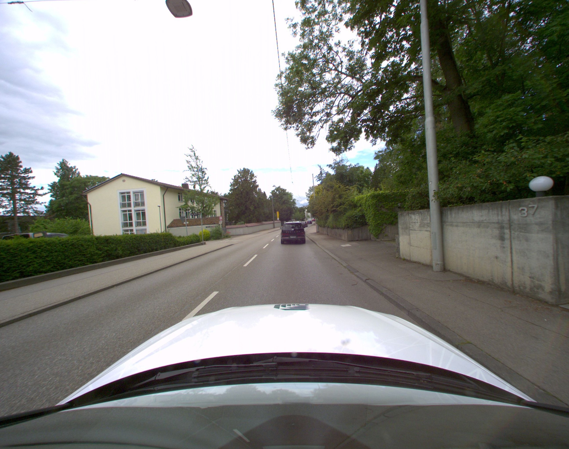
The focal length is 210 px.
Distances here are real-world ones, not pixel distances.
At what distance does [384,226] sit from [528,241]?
384 inches

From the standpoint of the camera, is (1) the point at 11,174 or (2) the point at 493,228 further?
(1) the point at 11,174

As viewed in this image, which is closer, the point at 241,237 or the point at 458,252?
the point at 458,252

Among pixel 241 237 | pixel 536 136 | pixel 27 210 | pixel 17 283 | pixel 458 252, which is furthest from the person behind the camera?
pixel 27 210

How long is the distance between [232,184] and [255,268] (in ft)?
136

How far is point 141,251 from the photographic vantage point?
12.5 m

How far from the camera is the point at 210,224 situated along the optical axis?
1160 inches

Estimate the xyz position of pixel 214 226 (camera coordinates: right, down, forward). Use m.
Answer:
(-10.25, 0.45, 29.45)

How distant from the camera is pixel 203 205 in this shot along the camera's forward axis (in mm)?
37078

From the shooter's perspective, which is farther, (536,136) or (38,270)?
(38,270)

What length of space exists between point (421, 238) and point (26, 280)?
1217 cm

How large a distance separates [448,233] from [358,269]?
99.1 inches

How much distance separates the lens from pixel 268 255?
10419mm

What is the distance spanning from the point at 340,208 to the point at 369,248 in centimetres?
677

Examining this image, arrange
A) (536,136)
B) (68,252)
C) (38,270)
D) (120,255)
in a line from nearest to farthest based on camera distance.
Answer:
(536,136)
(38,270)
(68,252)
(120,255)

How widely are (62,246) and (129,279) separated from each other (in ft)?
12.4

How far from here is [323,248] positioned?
12187 millimetres

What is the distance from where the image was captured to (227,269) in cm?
709

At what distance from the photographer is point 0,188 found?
3970cm

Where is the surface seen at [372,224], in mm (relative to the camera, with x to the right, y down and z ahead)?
(5190, 51, 13130)

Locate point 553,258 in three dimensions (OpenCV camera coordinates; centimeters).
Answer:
(393, 52, 316)

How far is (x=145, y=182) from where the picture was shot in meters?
32.1

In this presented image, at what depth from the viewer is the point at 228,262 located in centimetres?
869
